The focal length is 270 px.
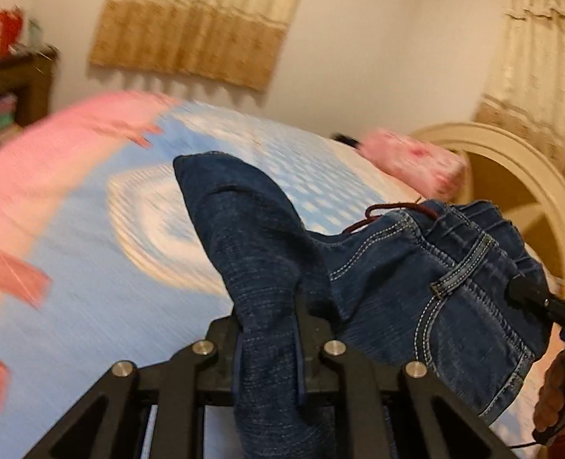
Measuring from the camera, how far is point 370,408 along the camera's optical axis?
0.054m

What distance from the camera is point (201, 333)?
0.269 metres

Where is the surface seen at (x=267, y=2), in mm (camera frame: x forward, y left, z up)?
(1500, 87, 1753)

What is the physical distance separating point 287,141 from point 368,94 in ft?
5.195

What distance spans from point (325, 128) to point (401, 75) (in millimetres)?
884

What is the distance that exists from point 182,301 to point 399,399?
0.281 metres

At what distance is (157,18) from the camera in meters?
1.356

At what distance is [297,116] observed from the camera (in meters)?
2.174

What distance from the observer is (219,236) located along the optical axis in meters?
0.117

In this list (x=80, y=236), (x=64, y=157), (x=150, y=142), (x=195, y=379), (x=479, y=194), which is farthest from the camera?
(x=479, y=194)

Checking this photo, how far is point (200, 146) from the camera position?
2.220 feet

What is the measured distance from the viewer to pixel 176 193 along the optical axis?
0.452 metres

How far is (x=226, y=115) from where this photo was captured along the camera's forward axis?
3.719 ft

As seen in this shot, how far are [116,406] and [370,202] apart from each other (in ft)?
2.619

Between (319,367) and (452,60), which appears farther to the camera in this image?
(452,60)

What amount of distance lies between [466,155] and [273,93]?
1.555 m

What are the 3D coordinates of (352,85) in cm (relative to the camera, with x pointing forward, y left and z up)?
(207.9, -64.0, 128.7)

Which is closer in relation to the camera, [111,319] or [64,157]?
[111,319]

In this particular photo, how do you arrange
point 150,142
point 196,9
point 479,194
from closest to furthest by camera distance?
point 150,142
point 479,194
point 196,9

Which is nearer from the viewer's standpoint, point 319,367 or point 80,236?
point 319,367

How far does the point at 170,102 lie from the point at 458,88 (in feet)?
5.862

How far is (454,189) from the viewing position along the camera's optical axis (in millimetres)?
1242

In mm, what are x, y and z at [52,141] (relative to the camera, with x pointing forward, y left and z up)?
(384, 483, 188)
